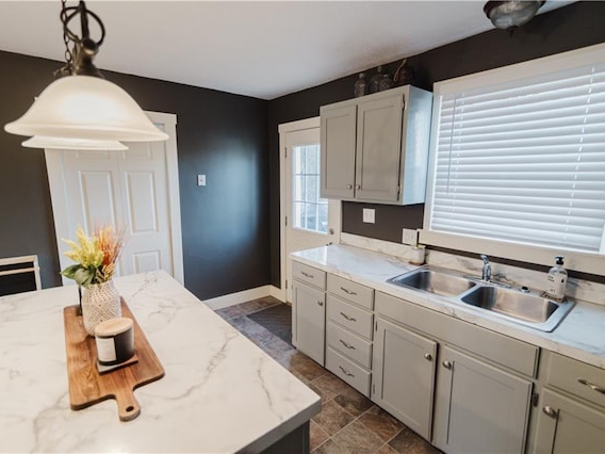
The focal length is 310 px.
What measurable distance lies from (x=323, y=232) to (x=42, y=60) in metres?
2.77

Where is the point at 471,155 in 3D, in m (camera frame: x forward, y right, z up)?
(2.07, 1.13, 0.48)

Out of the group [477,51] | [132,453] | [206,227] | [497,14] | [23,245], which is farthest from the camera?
[206,227]

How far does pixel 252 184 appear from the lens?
3.72 metres

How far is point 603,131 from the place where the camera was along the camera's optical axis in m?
1.56

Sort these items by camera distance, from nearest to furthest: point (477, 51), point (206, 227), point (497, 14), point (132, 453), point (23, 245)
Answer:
point (132, 453), point (497, 14), point (477, 51), point (23, 245), point (206, 227)

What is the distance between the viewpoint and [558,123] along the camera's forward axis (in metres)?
1.69

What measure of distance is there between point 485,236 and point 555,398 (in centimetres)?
102

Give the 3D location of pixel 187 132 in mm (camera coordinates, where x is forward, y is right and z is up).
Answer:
(3165, -1180, 970)

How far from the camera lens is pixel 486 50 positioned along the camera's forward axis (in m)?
1.94

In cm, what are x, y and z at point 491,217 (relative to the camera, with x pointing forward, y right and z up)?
(202, 124, 6)

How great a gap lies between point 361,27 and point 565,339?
1955mm

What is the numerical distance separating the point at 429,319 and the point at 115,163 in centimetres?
286

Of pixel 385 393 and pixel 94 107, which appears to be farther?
pixel 385 393

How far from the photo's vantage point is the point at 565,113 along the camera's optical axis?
1.66 metres

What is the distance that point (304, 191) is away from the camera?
3.41 meters

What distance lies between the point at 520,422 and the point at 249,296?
2.97 meters

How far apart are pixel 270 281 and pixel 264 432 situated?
10.7ft

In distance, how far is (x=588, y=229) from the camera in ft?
5.38

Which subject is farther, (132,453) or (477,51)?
(477,51)

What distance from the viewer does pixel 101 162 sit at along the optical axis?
2732 mm

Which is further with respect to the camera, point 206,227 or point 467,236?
point 206,227

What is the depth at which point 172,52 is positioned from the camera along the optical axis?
7.60 ft
